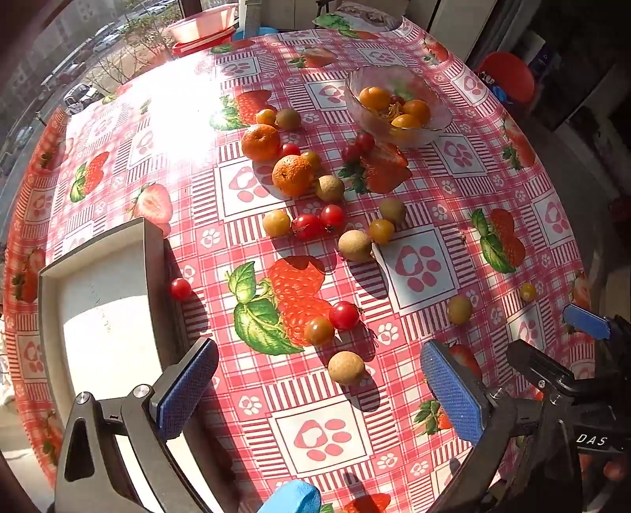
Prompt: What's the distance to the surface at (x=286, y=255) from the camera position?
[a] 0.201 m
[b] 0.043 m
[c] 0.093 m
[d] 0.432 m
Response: [a] 0.201 m

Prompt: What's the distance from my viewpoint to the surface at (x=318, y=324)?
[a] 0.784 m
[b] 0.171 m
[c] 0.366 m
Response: [b] 0.171 m

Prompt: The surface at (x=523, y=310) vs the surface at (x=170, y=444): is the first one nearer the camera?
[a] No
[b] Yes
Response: [a] No

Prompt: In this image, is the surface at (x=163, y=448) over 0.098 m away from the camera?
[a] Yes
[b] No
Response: [b] No

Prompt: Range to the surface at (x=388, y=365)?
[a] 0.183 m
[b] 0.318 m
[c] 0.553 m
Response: [a] 0.183 m

